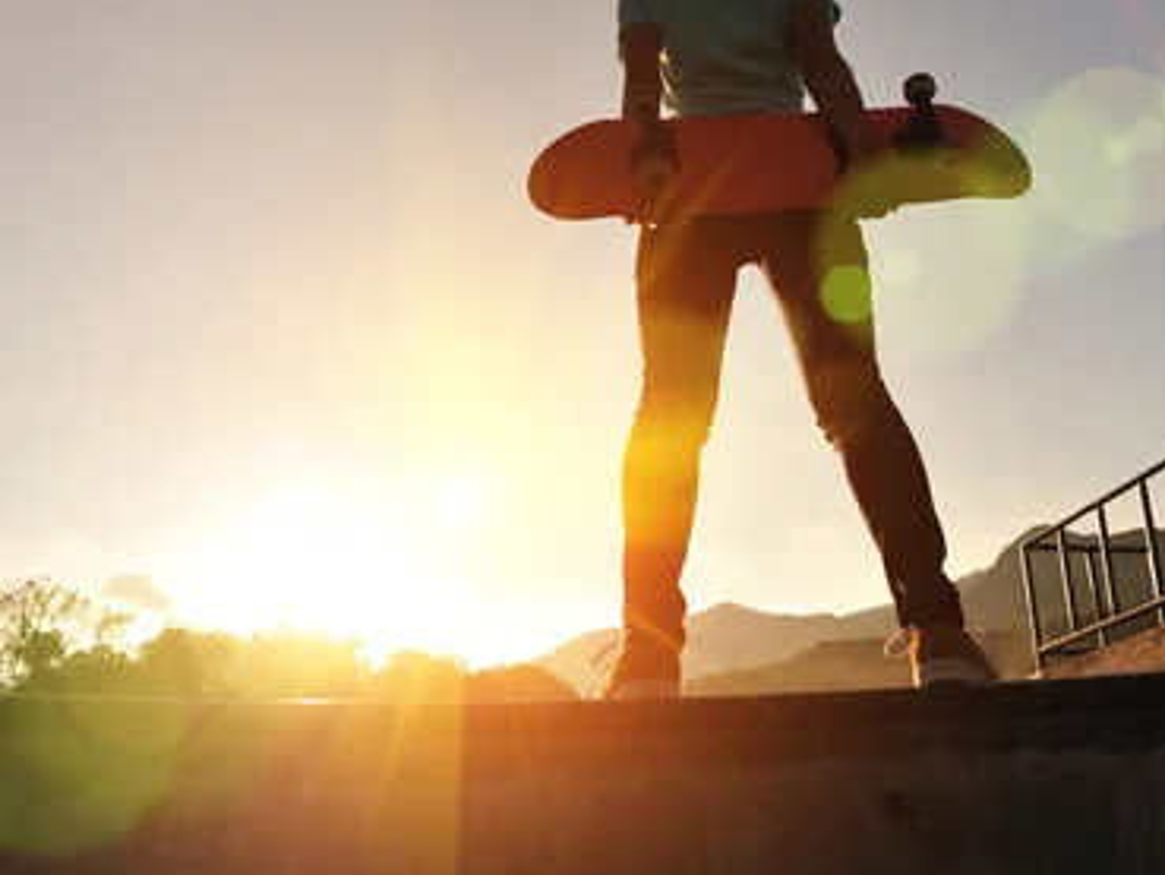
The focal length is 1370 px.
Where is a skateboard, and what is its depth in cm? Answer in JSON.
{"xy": [787, 162], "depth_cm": 220.5}
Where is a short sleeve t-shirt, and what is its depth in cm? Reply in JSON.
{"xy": [727, 23], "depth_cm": 233.5}
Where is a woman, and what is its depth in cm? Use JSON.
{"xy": [693, 270], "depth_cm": 218.2}
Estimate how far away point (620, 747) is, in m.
1.350
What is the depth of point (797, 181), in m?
2.183
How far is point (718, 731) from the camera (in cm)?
136.5
